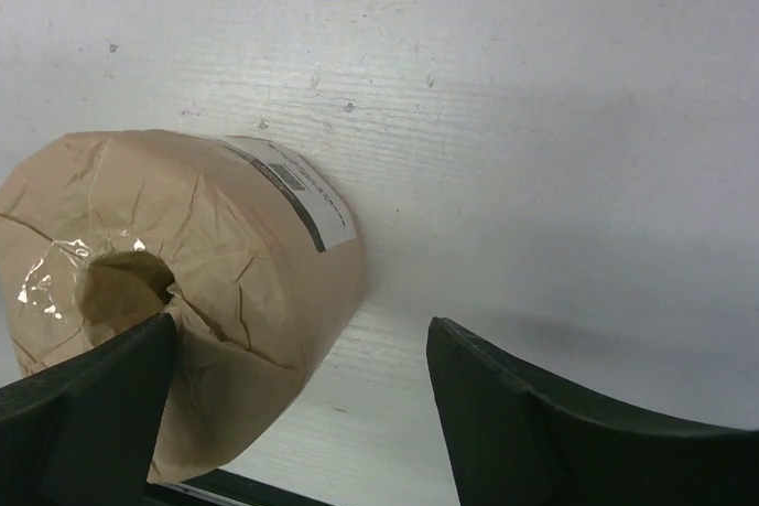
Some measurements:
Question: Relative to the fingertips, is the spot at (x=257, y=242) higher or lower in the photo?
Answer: Higher

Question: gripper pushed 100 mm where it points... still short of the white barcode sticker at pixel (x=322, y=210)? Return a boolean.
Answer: False

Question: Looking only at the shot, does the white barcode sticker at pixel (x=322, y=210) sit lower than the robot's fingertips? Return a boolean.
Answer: False

